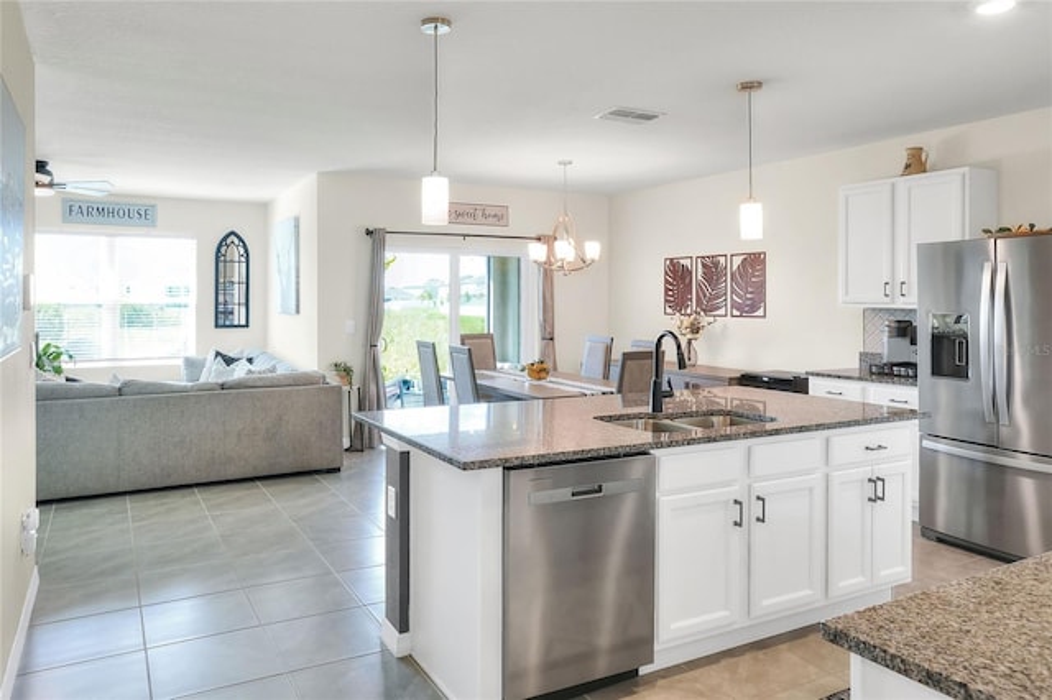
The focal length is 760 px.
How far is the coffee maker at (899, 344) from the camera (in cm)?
511.7
